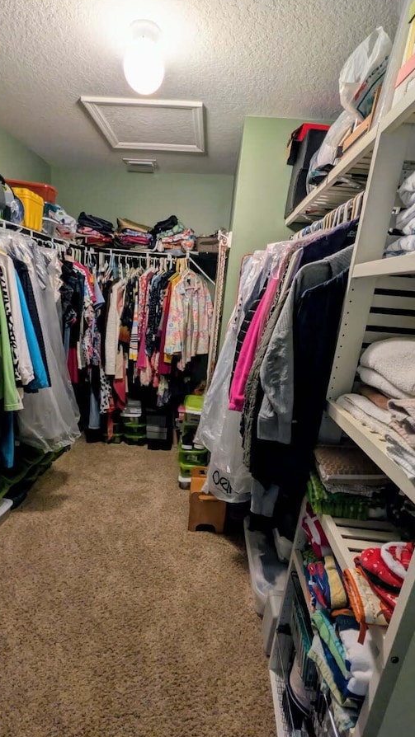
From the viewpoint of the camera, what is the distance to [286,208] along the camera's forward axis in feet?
6.94

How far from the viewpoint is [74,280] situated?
251 centimetres

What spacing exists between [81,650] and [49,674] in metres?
0.13

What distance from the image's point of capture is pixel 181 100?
79.1 inches

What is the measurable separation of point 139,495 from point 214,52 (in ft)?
8.01

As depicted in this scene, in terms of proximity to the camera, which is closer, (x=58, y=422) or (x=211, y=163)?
(x=58, y=422)

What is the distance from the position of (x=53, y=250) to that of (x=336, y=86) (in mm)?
1904

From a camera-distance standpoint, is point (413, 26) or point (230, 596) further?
point (230, 596)

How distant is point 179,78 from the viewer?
1.84 metres

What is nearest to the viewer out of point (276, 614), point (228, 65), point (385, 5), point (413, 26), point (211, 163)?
point (413, 26)

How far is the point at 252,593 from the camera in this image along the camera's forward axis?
4.91 feet

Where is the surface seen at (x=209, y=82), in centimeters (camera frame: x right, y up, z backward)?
(0, 143, -186)

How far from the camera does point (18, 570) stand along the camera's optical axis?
1484 mm

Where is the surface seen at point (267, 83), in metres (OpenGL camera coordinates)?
(0.29, 1.39, -1.83)

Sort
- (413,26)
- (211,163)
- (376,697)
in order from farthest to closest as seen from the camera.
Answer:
1. (211,163)
2. (413,26)
3. (376,697)

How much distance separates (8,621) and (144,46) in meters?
2.47

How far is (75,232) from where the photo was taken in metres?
2.73

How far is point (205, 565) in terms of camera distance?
1636 mm

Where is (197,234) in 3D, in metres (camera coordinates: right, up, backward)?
(-0.12, 1.26, -3.36)

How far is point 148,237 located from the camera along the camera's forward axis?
2988 mm

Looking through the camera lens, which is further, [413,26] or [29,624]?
[29,624]

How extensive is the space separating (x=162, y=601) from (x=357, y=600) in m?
1.14

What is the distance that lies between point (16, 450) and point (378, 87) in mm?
2540
